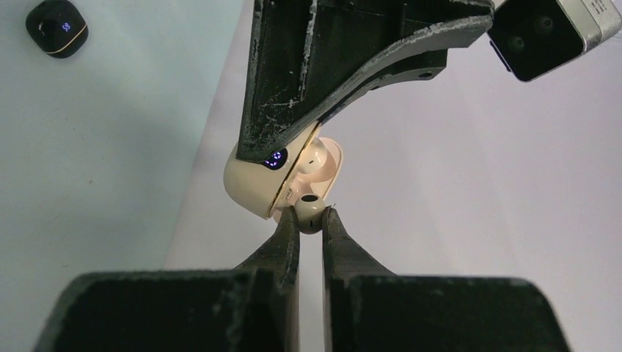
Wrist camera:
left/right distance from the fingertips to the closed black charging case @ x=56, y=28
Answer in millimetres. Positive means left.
243

